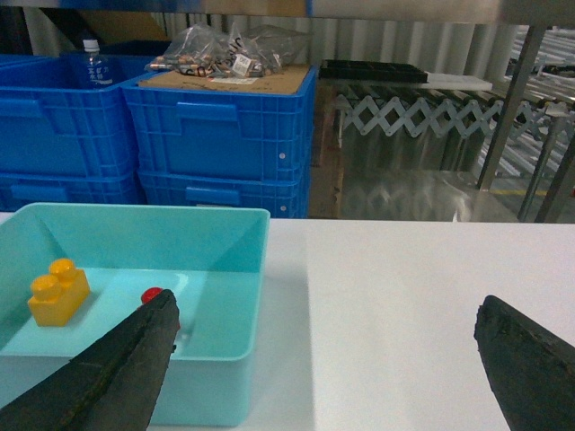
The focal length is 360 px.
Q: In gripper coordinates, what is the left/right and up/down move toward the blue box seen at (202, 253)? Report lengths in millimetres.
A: left by 135, then down by 210
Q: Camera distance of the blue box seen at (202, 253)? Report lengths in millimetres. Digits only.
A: 491
